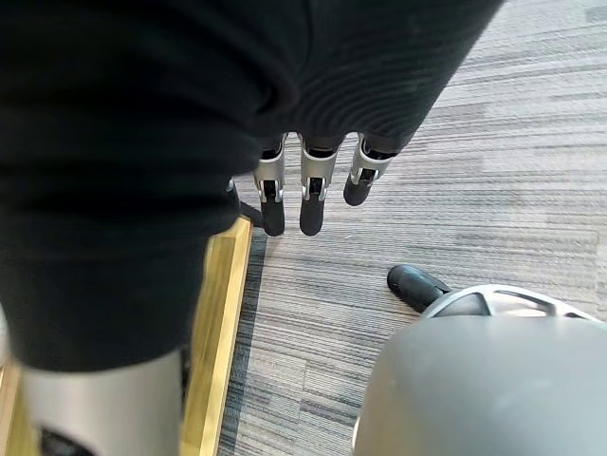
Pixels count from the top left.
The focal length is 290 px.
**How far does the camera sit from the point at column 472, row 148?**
51.3 cm

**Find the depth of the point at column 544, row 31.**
49.2 cm

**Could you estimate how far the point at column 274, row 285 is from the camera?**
64.1 cm

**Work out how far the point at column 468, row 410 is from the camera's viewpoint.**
11.1 cm

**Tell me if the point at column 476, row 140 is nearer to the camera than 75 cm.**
yes

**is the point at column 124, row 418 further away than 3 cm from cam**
yes

